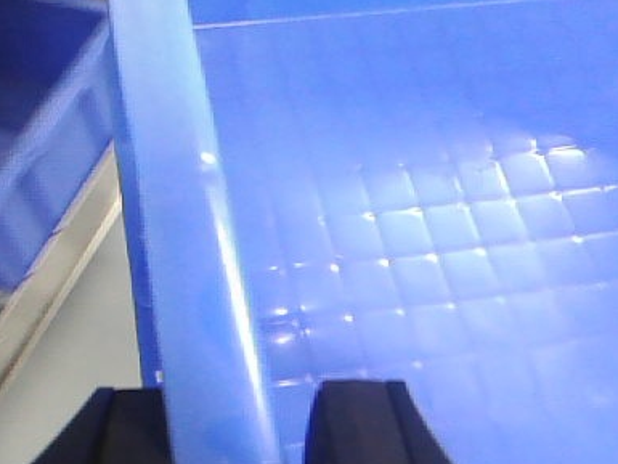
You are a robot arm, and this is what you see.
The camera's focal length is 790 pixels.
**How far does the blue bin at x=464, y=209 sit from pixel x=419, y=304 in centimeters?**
5 cm

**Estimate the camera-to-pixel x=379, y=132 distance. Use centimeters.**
35 cm

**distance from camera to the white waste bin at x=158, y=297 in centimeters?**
can't see any white waste bin

